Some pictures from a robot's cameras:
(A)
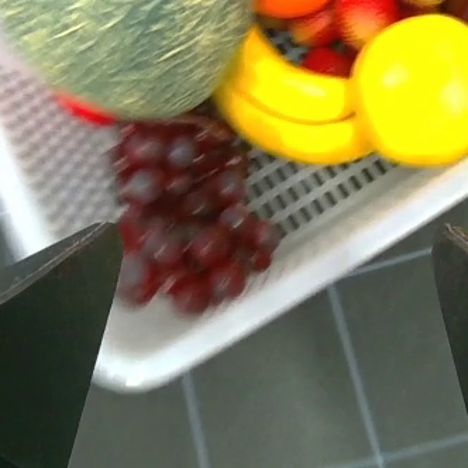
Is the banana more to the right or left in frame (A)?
right
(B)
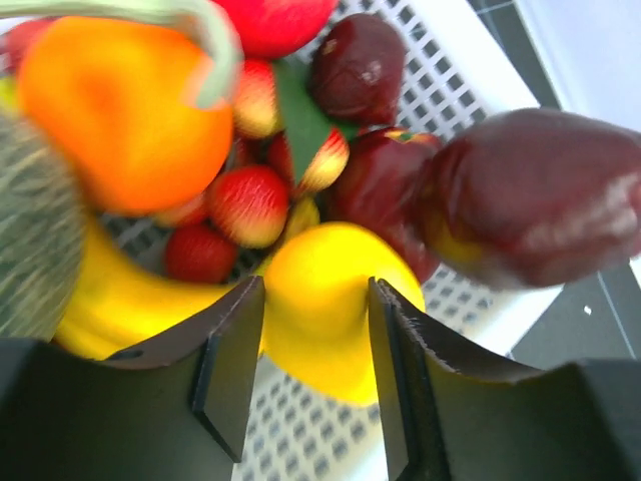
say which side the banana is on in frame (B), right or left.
left
